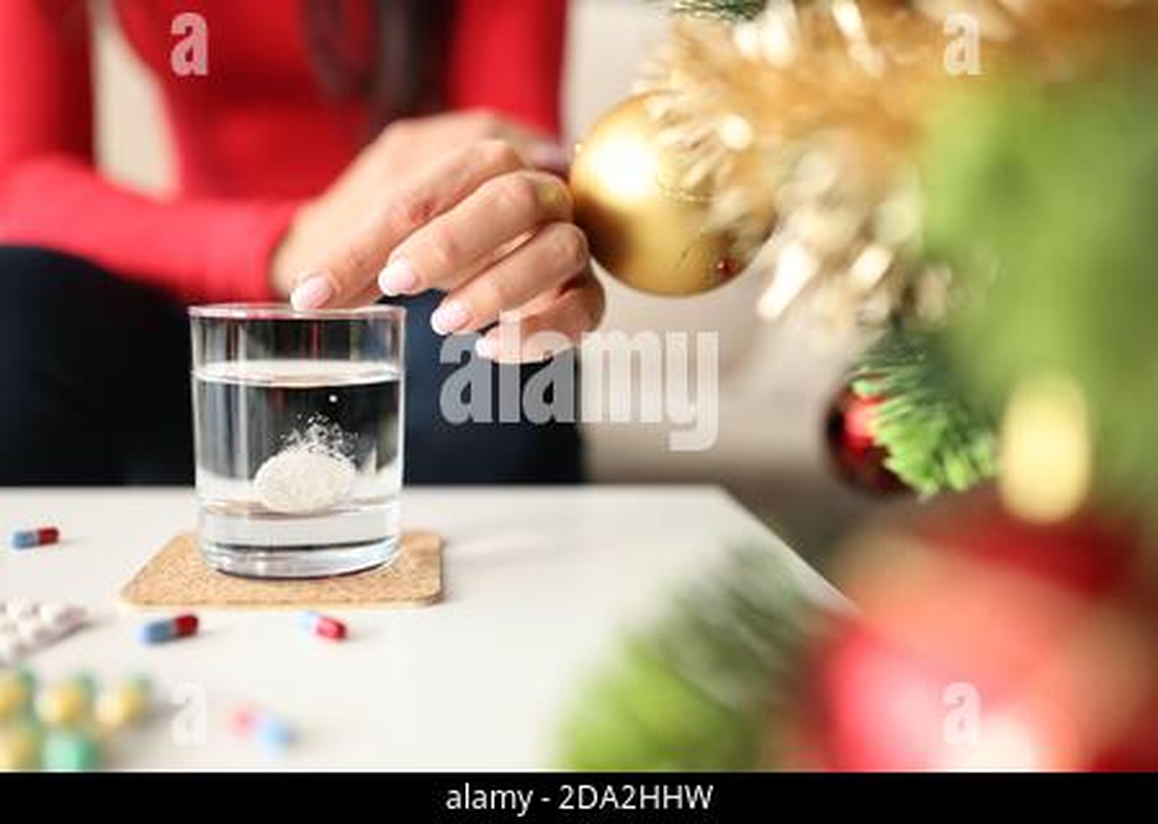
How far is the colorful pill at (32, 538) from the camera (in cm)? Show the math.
Edge pixels: (10, 541), (60, 533)
Physical span ~ 2.5 cm
Span in the image = sqrt((60 - 10)**2 + (541 - 533)**2) = 51 px
Focal length ~ 1180 px
Distance from the camera = focal length * physical span / span in the image = 1180 * 2.5 / 51 = 57.8 cm
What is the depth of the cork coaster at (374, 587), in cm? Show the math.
Edge pixels: (136, 571), (444, 569)
Physical span ~ 12.8 cm
Span in the image = sqrt((444 - 136)**2 + (571 - 569)**2) = 308 px
Distance from the camera = focal length * physical span / span in the image = 1180 * 12.8 / 308 = 49.0 cm
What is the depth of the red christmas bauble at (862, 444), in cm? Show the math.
Edge pixels: (843, 386), (879, 498)
Physical span ~ 7.5 cm
Span in the image = sqrt((879 - 843)**2 + (498 - 386)**2) = 118 px
Distance from the camera = focal length * physical span / span in the image = 1180 * 7.5 / 118 = 75.0 cm
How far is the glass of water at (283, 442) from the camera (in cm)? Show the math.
Edge pixels: (288, 306), (288, 579)
Physical span ~ 11.7 cm
Span in the image = 579 - 306 = 273 px
Distance from the camera = focal length * physical span / span in the image = 1180 * 11.7 / 273 = 50.6 cm
